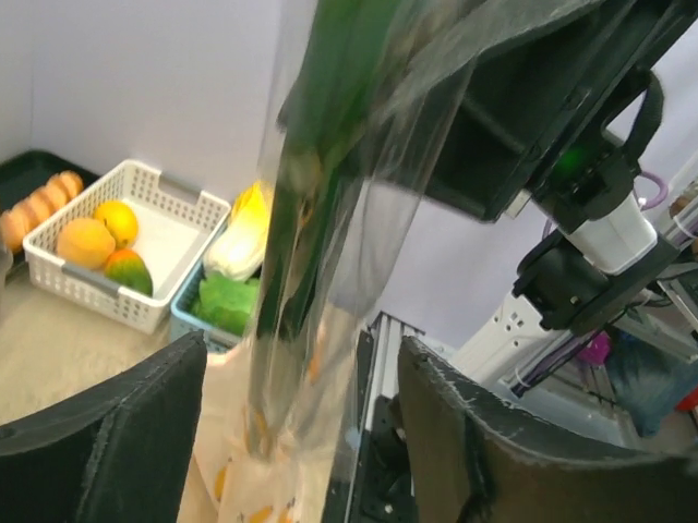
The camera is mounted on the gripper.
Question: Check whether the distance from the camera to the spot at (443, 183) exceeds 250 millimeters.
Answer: no

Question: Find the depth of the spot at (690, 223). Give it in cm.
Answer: 70.3 centimeters

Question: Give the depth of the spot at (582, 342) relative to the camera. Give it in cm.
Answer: 83.5 centimeters

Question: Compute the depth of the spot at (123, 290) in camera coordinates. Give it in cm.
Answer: 61.8 centimeters

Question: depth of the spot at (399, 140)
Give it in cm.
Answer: 11.0 centimeters

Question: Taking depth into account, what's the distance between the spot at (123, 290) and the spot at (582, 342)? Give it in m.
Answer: 0.753 meters

